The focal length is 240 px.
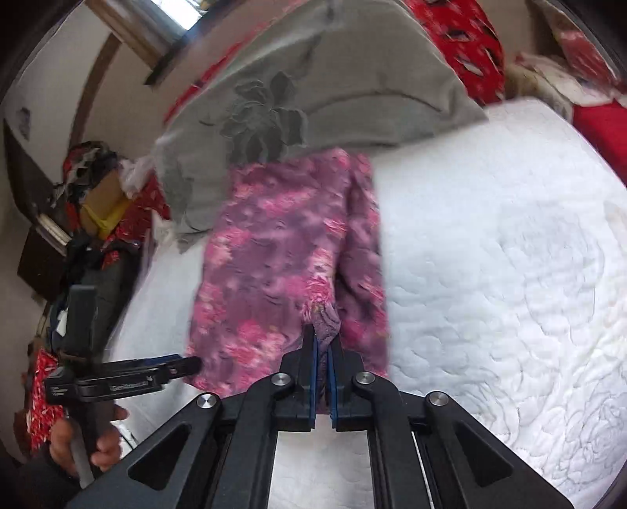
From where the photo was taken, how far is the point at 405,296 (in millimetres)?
163

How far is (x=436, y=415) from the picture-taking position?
0.05 meters

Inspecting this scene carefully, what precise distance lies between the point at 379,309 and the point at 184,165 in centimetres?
47.6

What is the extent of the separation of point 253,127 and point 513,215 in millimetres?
363

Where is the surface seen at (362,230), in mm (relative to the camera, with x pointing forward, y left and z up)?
(210, -41, 32)

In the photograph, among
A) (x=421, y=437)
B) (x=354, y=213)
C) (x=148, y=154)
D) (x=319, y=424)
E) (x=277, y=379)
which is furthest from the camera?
(x=148, y=154)

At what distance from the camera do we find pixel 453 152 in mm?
209

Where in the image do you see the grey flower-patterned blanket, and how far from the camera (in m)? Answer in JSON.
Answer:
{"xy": [313, 86], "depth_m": 0.261}

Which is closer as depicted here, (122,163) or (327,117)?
(327,117)

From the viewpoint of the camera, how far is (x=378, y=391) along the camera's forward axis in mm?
68

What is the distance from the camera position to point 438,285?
15.2 cm

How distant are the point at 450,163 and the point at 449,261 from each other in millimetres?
121

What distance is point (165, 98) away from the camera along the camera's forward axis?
581 millimetres

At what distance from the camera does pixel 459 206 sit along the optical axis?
174 mm

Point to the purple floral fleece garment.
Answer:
[274, 255]

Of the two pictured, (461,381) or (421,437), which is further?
(461,381)

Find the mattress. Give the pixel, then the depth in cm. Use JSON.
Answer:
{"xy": [489, 274], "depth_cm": 13.2}

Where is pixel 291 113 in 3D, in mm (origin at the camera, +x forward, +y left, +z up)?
(294, 37, 219)

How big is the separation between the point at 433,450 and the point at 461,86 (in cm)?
37.0

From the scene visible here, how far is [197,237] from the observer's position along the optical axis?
1.546ft
